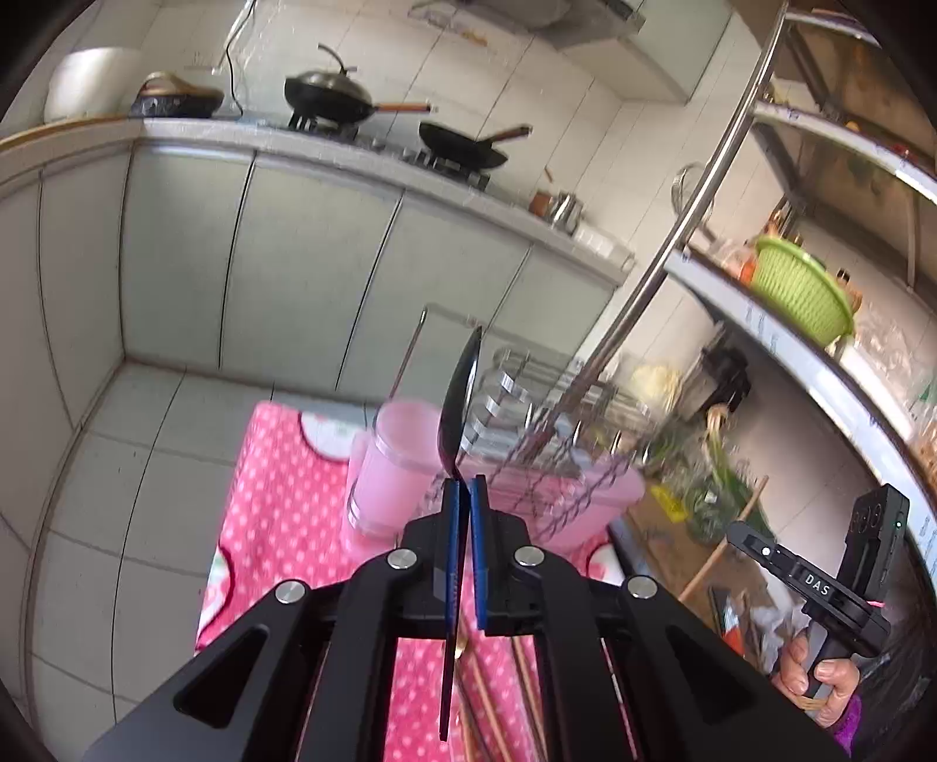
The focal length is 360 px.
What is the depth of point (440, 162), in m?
0.99
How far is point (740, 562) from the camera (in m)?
0.53
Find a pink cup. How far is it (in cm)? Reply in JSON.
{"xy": [402, 464], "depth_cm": 25.0}
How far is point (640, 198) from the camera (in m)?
1.06
